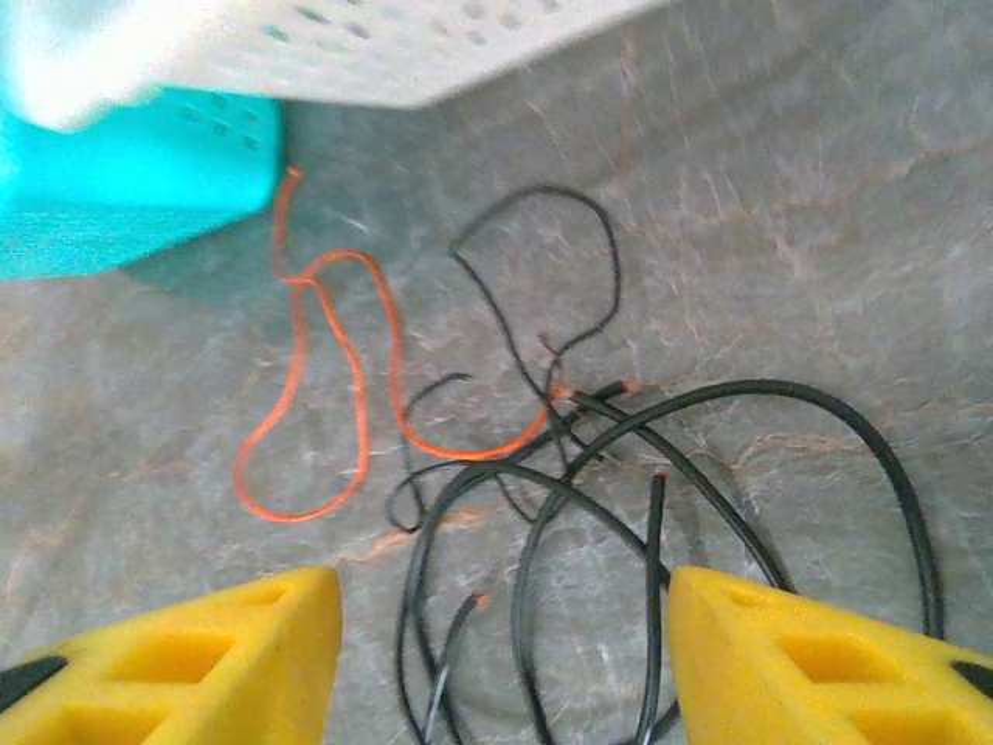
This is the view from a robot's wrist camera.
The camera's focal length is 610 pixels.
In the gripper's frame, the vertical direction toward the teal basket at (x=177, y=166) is up.
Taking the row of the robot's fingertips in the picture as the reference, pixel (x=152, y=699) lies below it.
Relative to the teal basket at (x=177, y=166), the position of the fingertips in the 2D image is lower.
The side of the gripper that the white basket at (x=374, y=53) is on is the left.
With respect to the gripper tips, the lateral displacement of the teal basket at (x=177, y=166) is 0.114 m to the left.
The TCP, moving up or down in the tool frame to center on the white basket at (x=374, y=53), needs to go 0.077 m up.
